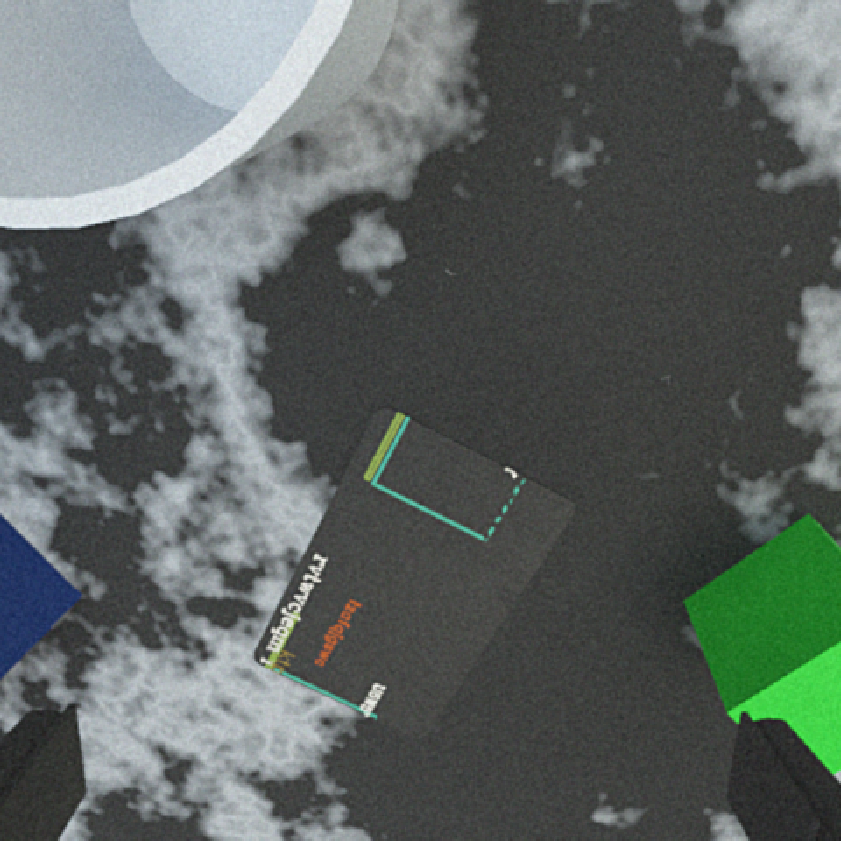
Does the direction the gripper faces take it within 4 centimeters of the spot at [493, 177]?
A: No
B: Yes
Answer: A
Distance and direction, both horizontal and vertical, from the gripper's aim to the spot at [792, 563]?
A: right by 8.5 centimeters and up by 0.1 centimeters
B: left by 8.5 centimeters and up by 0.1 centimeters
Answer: A
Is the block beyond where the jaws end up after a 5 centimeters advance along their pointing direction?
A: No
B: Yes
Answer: A
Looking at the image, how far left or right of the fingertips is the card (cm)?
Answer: left by 0.2 centimeters
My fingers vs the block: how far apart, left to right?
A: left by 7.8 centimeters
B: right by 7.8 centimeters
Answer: B
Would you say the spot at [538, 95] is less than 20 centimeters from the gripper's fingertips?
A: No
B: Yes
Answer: B
